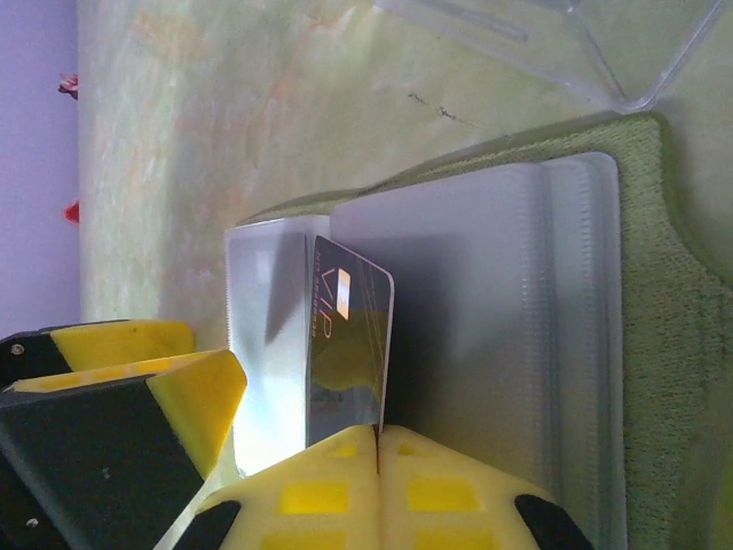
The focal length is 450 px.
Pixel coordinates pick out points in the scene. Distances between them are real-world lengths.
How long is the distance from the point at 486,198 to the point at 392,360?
0.046 meters

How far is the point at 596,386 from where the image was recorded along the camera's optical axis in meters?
0.078

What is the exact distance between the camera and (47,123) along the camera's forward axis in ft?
1.920

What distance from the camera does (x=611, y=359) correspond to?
7.7 centimetres

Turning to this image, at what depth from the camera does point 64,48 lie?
23.68 inches

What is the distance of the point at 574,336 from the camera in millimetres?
81

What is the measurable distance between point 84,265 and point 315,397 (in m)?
0.489

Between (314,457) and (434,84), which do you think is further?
(434,84)

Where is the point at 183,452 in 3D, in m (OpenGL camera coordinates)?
(-0.053, -0.050, -0.125)

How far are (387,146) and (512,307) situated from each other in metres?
0.059

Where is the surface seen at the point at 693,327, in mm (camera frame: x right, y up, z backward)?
(50, -8, -69)

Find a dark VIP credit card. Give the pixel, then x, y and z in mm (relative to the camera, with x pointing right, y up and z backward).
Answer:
(349, 345), at (-5, -17, -110)

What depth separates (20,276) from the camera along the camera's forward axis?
21.88 inches

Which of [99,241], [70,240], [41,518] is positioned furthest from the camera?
[70,240]

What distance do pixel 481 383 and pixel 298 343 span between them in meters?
0.067

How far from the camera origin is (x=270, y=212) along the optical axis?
0.559 feet

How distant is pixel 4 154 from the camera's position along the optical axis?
21.87 inches

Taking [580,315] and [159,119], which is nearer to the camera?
[580,315]
